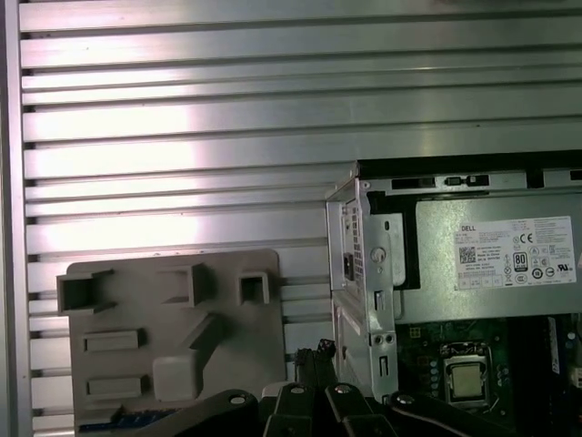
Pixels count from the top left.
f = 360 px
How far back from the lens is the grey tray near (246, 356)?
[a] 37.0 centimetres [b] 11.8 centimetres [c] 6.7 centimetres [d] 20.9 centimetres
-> a
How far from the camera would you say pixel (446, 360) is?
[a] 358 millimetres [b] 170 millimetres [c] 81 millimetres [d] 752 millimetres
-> a
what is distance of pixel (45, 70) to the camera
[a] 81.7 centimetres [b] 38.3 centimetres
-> b
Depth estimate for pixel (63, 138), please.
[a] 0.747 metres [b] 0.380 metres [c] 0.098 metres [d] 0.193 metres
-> b
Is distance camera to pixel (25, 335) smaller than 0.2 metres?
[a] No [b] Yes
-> a
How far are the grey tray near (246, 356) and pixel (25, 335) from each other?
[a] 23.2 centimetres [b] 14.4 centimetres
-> a
